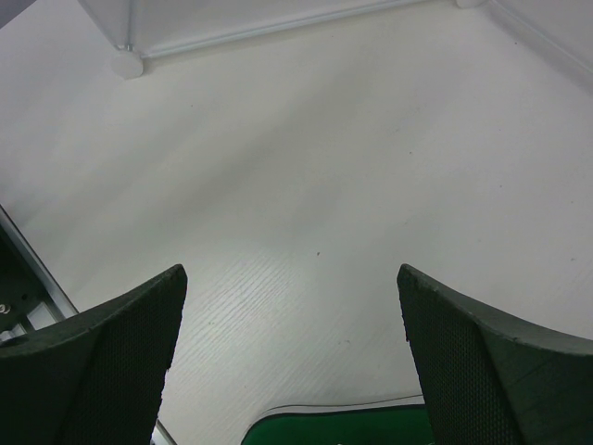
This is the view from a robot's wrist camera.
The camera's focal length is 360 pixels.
range to the green shoe seen at <343, 428>: 264 mm
range to point <65, 226>: 390 mm
range to point <422, 265>: 329 mm
range to point <25, 269>: 370 mm
